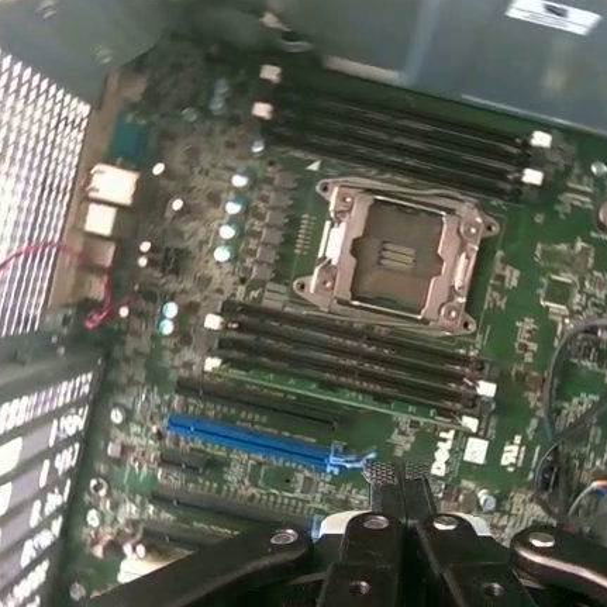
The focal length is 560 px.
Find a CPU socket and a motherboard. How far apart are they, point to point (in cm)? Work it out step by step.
CPU socket: pixel (397, 251), depth ≈ 31.1 cm
Motherboard: pixel (358, 262), depth ≈ 30.9 cm
Offset in the image plane ≈ 2.3 cm
Depth offset = 31.1 - 30.9 = 0.2 cm
Straight-line distance = √(offset in the image plane² + depth offset²) = √(2.3² + 0.2²) = 2.3 cm
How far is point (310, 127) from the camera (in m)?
0.310
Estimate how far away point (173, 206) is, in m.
0.298
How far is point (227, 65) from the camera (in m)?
0.311
